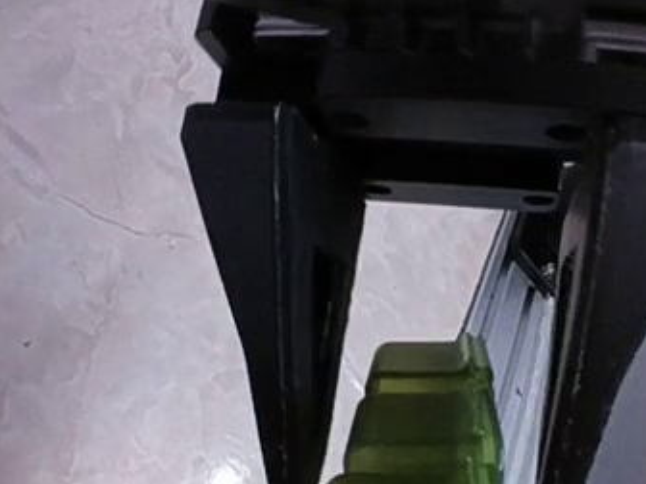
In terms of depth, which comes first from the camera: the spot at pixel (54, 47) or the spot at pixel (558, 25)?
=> The spot at pixel (558, 25).
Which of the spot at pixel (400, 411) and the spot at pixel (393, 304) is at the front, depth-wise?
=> The spot at pixel (400, 411).
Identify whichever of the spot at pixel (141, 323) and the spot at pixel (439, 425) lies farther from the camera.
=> The spot at pixel (141, 323).
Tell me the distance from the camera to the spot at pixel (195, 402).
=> Approximately 253mm.
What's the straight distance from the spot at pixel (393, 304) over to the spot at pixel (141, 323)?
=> Approximately 155mm.
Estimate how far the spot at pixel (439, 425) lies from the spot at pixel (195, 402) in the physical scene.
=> Approximately 172mm.
